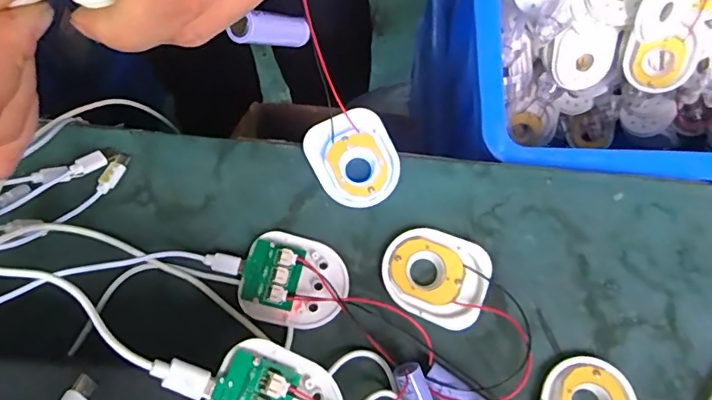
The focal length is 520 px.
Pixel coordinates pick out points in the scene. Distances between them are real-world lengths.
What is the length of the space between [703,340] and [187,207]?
0.296 meters

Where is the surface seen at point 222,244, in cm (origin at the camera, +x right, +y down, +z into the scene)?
(-7.7, 2.6, 29.8)

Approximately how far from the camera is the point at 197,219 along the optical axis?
0.300 meters

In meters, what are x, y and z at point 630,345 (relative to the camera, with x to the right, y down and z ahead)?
(0.149, 0.079, 0.295)

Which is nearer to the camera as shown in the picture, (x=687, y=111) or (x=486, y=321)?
(x=486, y=321)

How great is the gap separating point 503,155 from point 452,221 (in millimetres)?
59

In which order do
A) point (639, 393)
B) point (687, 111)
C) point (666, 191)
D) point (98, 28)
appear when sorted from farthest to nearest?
1. point (687, 111)
2. point (666, 191)
3. point (639, 393)
4. point (98, 28)

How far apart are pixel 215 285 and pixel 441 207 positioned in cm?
13.8

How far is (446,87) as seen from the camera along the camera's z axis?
0.574 meters

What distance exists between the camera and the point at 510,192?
0.317 m

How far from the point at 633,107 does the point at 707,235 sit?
9.63 inches

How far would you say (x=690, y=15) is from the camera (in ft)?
1.323

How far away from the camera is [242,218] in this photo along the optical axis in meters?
0.302

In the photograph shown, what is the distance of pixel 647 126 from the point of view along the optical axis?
1.735 feet

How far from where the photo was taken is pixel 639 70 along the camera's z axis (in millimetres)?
436

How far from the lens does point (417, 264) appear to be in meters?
0.300

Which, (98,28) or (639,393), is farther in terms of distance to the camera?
(639,393)

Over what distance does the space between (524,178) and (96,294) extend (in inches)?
9.96

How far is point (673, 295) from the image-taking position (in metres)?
0.304

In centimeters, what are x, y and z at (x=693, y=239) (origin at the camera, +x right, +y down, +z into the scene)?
(19.5, 2.3, 31.5)

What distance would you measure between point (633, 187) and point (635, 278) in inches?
2.17

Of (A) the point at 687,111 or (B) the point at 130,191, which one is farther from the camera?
(A) the point at 687,111

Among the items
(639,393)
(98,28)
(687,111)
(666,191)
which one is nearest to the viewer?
(98,28)
